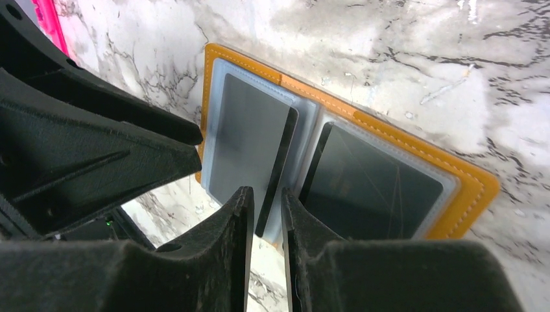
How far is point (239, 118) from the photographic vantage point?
163 millimetres

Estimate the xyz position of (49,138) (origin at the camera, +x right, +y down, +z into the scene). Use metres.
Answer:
(-0.099, -0.008, 0.121)

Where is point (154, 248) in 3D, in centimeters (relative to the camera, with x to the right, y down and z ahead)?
(-14.5, 10.8, 33.3)

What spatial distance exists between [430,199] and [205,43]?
0.154m

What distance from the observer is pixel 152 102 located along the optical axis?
0.243 meters

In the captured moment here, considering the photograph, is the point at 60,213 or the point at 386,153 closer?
the point at 386,153

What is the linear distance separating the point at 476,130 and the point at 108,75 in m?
0.322

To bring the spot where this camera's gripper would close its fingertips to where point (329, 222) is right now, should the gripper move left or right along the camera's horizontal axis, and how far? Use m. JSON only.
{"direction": "right", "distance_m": 0.031}

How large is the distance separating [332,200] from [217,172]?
8.7 centimetres

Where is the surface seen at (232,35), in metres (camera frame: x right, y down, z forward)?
(-0.025, -0.070, 0.161)

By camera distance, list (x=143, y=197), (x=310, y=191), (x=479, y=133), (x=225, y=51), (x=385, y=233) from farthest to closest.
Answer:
(x=143, y=197) → (x=225, y=51) → (x=310, y=191) → (x=385, y=233) → (x=479, y=133)

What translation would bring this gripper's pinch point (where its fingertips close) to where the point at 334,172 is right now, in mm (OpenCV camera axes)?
(32, -12, -19)

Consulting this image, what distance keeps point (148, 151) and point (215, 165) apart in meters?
0.057

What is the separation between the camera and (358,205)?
126mm

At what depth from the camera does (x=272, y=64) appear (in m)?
0.147

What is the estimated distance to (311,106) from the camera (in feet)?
0.433

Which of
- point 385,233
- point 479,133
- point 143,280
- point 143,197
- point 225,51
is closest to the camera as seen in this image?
point 143,280

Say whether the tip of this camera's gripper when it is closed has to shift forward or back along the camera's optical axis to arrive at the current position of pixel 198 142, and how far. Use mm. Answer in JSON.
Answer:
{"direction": "forward", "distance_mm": 31}

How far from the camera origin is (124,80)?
27.0 centimetres

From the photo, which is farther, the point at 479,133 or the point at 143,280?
the point at 479,133

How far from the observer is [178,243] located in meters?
0.077

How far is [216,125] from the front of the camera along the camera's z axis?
17.9cm

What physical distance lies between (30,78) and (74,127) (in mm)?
50

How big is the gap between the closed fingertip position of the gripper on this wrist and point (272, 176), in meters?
0.012

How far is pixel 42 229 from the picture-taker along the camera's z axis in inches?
5.03

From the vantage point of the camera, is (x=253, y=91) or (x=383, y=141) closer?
(x=383, y=141)

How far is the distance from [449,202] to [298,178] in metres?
0.068
